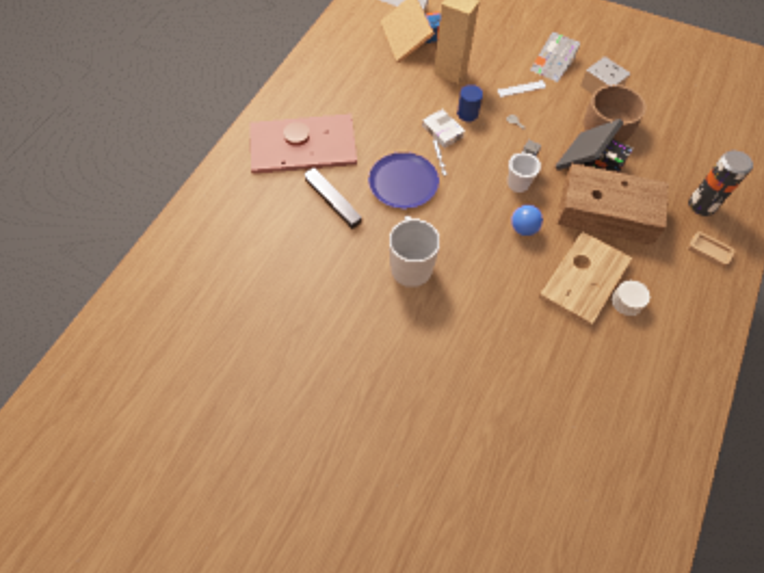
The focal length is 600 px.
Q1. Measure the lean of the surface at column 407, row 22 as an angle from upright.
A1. 52°.

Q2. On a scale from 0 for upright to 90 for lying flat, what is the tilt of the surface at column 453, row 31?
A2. 1°.

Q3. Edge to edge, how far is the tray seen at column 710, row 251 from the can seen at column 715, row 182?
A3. 47 mm.

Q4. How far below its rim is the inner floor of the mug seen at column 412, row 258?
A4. 97 mm.

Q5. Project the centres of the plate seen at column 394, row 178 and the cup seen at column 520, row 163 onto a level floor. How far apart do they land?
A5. 231 mm.

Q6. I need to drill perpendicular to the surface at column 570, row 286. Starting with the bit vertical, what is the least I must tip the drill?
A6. 0°.

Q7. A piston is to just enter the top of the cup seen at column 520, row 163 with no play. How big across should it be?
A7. 51 mm.

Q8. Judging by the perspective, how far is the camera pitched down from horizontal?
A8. 61°.

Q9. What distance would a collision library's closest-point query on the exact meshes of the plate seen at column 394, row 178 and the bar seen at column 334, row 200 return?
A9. 55 mm.

